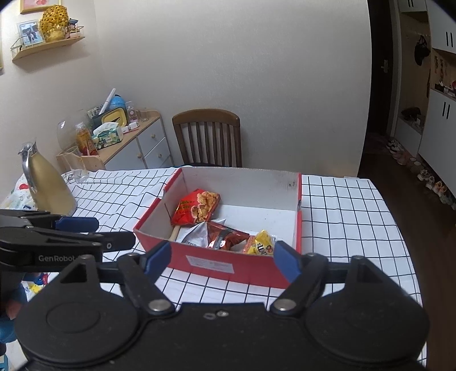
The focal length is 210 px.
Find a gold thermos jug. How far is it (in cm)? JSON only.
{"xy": [46, 183], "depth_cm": 49.3}
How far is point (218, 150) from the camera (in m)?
1.32
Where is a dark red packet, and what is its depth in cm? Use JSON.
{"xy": [225, 238], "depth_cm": 38.0}
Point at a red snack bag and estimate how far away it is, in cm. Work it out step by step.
Location: (197, 207)
Edge pixels: (187, 225), (205, 190)
Apparent size = sqrt((205 - 187)**2 + (225 - 190)**2) = 39 px
Real size ~ 9.1 cm
Depth = focal length * real size / apparent size = 210 * 9.1 / 39 = 49.0 cm
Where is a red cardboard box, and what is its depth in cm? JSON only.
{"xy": [228, 267], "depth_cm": 32.8}
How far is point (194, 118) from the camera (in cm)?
121.3
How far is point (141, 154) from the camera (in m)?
1.10
